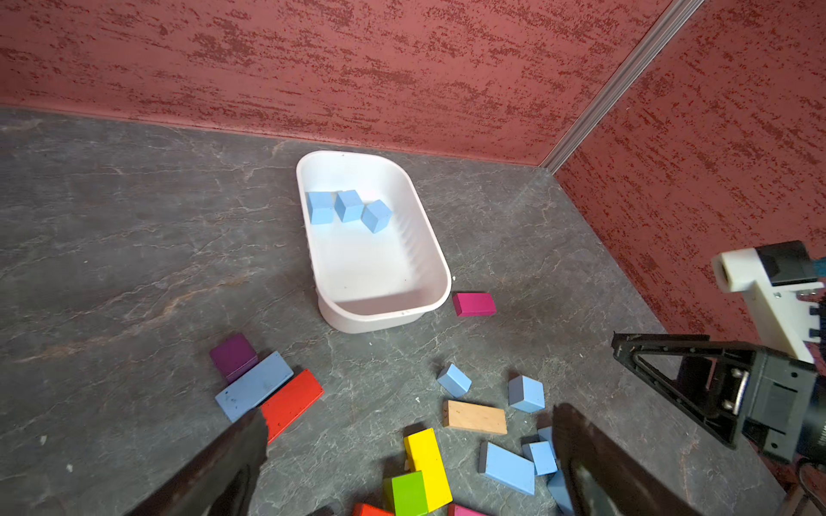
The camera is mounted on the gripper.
[request] If you rotated this photo by 180 degrees, would the blue-grey block at 503,466 be the lower of the two, compared with the purple cube at 233,355?
[reply] no
[request] Would the purple cube at 233,355 mostly fit inside a crop of the image's right half?
[reply] no
[request] If the camera pans right, will the purple cube at 233,355 drift toward the middle of the frame?
[reply] no
